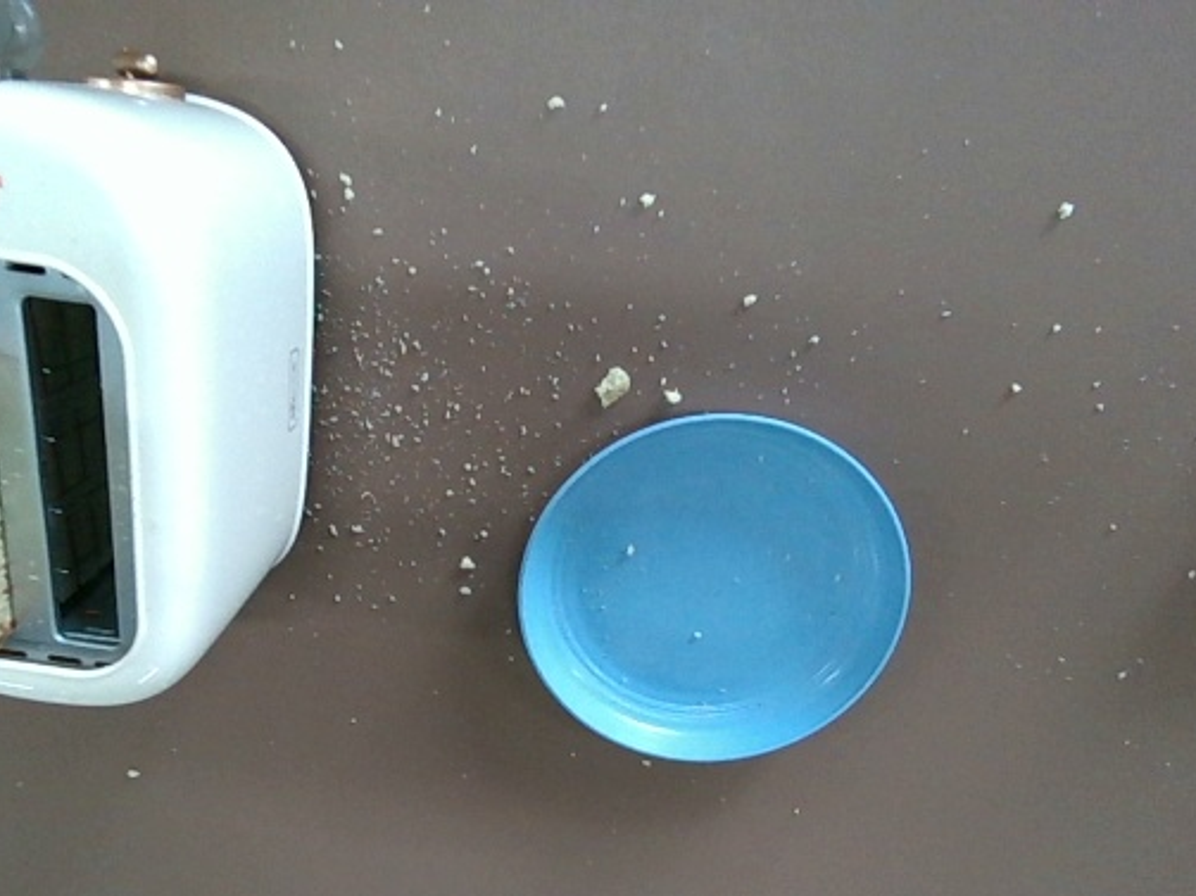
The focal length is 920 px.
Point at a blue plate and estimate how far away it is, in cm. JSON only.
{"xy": [714, 588], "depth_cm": 48.7}
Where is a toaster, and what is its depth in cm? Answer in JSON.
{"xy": [117, 224], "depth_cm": 28.2}
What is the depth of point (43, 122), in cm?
27.5
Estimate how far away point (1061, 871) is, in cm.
55.8
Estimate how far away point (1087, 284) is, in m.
0.416
